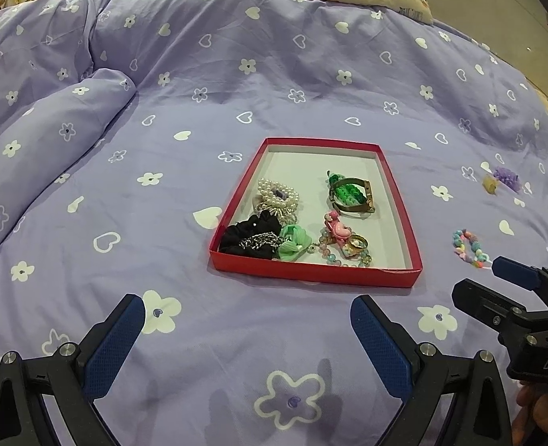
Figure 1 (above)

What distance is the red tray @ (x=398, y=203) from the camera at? About 290 millimetres from the camera.
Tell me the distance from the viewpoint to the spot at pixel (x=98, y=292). Roughly 193 millimetres from the viewpoint.
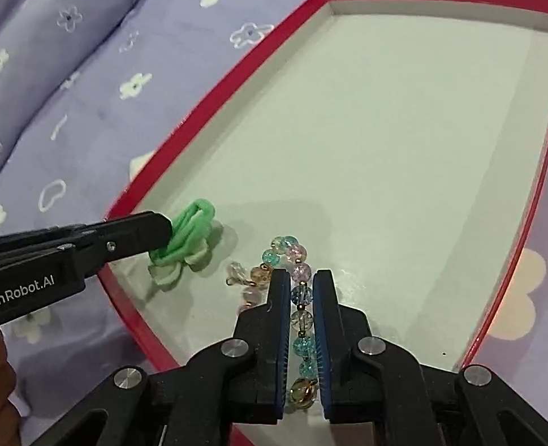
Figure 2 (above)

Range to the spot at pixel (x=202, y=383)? Around 66 millimetres.
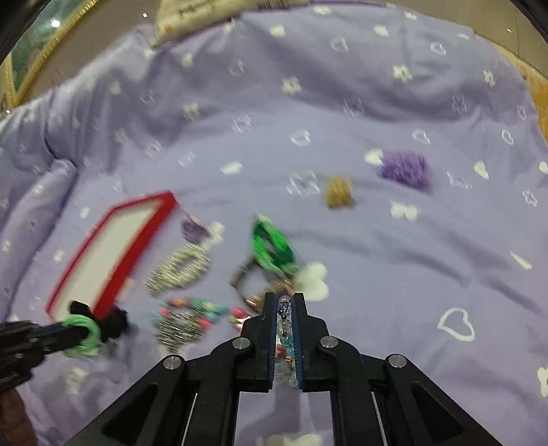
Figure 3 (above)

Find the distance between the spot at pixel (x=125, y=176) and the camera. 498 millimetres.
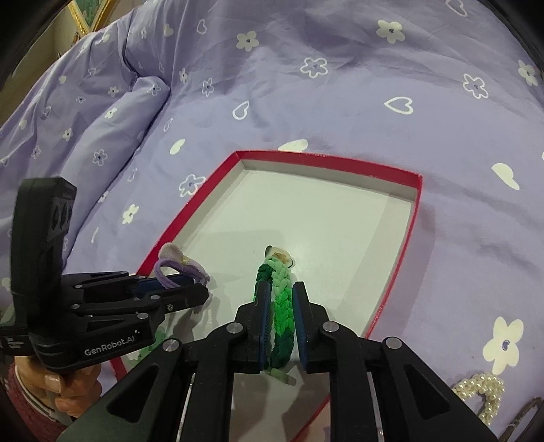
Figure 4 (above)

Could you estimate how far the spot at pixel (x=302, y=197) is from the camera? Approximately 192 millimetres.
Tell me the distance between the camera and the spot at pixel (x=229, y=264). It's roughly 182 millimetres from the lens.
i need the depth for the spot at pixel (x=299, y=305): It's 96 millimetres away.
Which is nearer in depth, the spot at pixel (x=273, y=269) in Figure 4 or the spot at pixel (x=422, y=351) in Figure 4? That's the spot at pixel (x=422, y=351) in Figure 4.
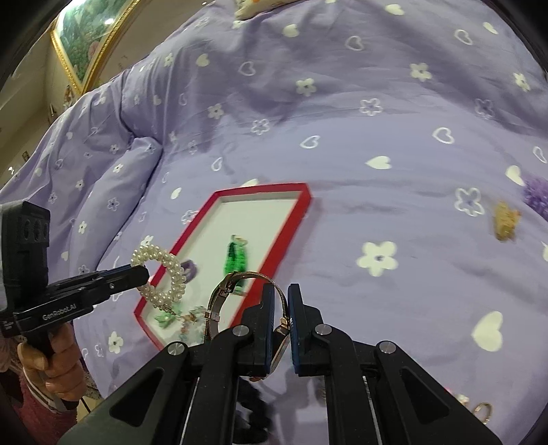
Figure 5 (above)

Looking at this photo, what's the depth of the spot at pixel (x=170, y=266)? The depth is 188 millimetres.
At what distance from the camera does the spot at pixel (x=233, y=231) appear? Depth: 338 millimetres.
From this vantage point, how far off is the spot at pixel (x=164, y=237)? Roughly 418 millimetres from the viewpoint.
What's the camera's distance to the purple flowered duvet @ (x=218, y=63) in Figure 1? It's 507 millimetres away.
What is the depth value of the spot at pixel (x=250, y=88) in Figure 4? 286 millimetres from the camera.
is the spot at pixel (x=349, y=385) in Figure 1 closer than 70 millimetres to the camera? no
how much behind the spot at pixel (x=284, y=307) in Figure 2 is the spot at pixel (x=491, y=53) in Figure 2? My estimate is 68 millimetres.
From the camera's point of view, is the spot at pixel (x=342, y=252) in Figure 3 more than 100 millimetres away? yes
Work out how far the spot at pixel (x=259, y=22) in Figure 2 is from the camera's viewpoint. It's roughly 291 millimetres from the lens.
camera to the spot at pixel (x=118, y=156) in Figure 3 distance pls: The spot at pixel (x=118, y=156) in Figure 3 sits about 520 millimetres away.
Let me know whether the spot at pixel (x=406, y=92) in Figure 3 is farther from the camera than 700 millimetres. no
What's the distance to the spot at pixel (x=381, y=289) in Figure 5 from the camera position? Its depth is about 178 millimetres.
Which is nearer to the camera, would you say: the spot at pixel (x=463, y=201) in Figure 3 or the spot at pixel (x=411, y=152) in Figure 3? The spot at pixel (x=463, y=201) in Figure 3 is closer to the camera.
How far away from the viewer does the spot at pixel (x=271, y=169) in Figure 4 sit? The camera is 227 millimetres from the spot at pixel (x=271, y=169) in Figure 4.
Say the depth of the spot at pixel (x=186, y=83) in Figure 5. Somewhere near 425 millimetres.
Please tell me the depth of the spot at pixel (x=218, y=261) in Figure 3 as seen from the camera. Somewhere near 245 millimetres.
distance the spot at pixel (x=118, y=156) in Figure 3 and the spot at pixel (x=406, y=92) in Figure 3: 739 millimetres
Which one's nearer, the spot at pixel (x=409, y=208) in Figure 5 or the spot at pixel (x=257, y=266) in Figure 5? The spot at pixel (x=409, y=208) in Figure 5 is nearer the lens.
